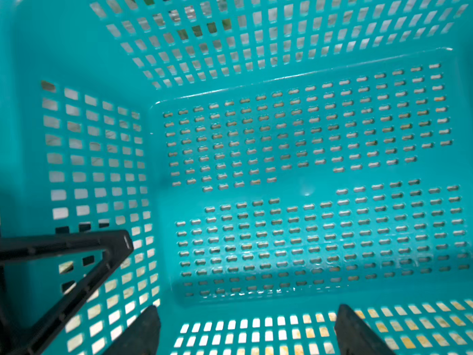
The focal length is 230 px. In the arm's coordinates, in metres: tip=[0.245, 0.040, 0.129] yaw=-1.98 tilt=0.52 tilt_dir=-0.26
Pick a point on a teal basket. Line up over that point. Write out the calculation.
Teal basket: pixel (311, 140)
Going straight down, the gripper lands at: (252, 251)
Gap right in the picture ≈ 0.054 m
Gap up in the picture ≈ 0.099 m
Picture right, in the arm's axes = (cos(yaw), sin(yaw)) = (cos(-1.98), sin(-1.98)) = (-0.398, -0.917)
Picture up, in the arm's axes = (-sin(yaw), cos(yaw)) = (0.917, -0.398)
Move = gap right × picture right + gap up × picture up = 0.054 × (-0.398, -0.917) + 0.099 × (0.917, -0.398) = (0.069, -0.089) m
Goal = tip + move = (0.245, 0.040) + (0.069, -0.089) = (0.314, -0.049) m
Distance to move = √(0.069² + (-0.089)²) = 0.113 m
Lined up already (within 0.02 m)? 0.113 ≥ 0.02, so no
